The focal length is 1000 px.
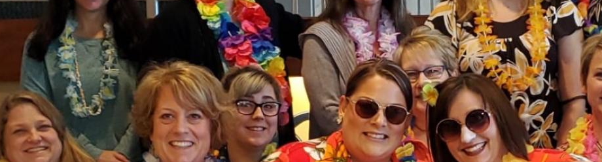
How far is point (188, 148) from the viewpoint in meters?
2.48

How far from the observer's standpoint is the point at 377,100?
2267 millimetres

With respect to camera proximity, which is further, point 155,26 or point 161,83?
point 155,26

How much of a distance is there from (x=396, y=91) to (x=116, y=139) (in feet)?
3.78

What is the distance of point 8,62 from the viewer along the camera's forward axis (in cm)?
396

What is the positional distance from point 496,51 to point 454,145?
48 cm

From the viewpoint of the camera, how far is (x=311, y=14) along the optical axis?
5.80m

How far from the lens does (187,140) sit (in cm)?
249

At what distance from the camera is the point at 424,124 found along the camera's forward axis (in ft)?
8.65

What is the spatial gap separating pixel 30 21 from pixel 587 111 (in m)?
2.21

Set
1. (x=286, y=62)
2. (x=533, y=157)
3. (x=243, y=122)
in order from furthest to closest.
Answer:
1. (x=286, y=62)
2. (x=243, y=122)
3. (x=533, y=157)

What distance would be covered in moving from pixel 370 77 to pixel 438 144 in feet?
0.83

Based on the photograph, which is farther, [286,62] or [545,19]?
[286,62]

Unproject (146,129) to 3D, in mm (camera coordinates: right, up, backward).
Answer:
(-393, -123, -2582)

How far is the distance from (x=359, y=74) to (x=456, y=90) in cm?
23

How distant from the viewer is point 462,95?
229 centimetres

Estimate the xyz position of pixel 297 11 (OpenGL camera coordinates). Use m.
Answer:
(-0.01, 0.28, -4.02)

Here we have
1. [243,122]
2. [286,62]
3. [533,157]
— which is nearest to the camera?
[533,157]

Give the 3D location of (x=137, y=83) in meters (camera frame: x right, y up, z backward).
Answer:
(-0.49, -0.01, -3.03)

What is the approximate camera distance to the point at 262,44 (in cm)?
303

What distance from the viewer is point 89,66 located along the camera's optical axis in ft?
10.0

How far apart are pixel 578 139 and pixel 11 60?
7.64ft
